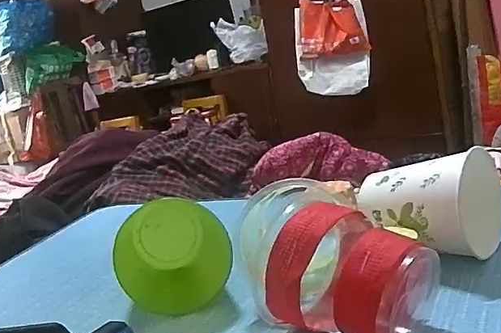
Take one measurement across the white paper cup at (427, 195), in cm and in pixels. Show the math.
Actual size ~ 5.8 cm
Opposite edges: (419, 163), (442, 253)
Apparent size = sqrt((442 - 419)**2 + (253 - 163)**2) = 93 px
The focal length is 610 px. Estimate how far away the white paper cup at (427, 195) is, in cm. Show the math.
Distance = focal length * actual size / apparent size = 610 * 5.8 / 93 = 38.0 cm
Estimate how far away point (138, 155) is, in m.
1.426
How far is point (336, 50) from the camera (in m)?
2.536
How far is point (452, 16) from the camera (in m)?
2.644
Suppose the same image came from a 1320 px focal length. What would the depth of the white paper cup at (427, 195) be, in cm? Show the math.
Distance = focal length * actual size / apparent size = 1320 * 5.8 / 93 = 82.3 cm
